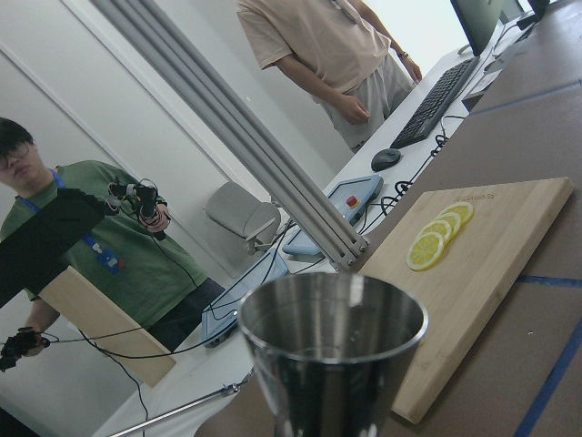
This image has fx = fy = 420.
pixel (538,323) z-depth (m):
0.386
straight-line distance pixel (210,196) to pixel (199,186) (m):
0.089
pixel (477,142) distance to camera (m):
0.738
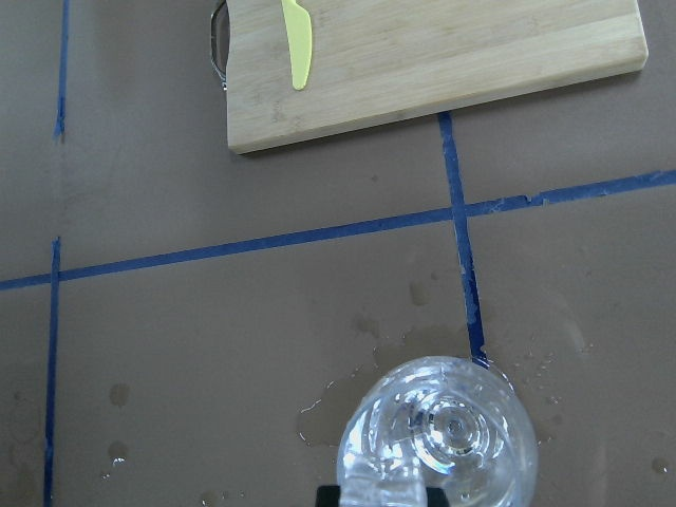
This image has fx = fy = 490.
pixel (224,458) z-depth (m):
0.403
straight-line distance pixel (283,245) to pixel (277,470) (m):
0.181
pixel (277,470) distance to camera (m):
0.387
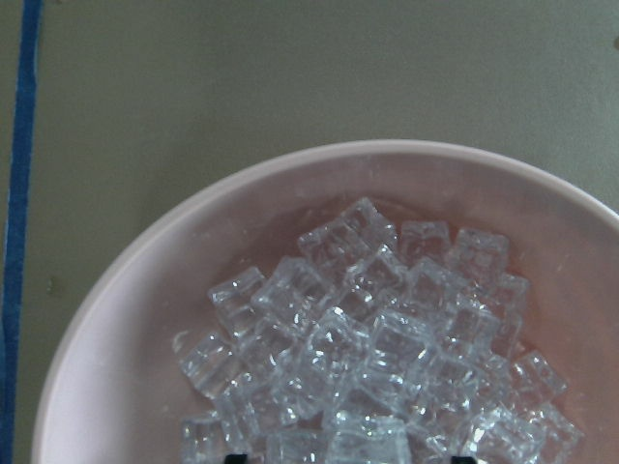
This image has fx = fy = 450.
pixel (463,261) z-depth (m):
0.177
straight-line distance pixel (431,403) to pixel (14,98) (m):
0.232
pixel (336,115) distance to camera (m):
0.211
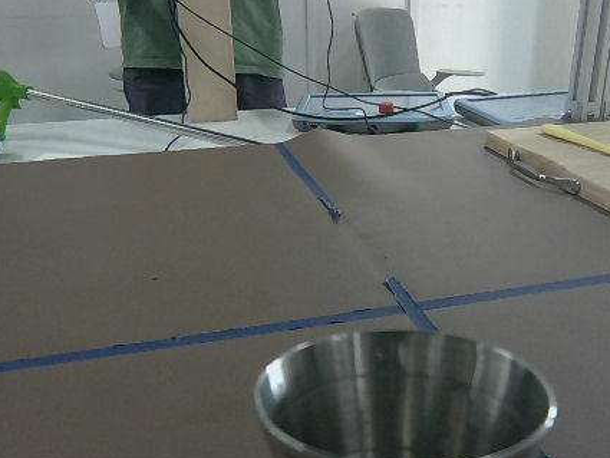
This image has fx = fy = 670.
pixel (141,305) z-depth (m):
0.402
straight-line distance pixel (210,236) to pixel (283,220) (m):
0.061
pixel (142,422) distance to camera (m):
0.299
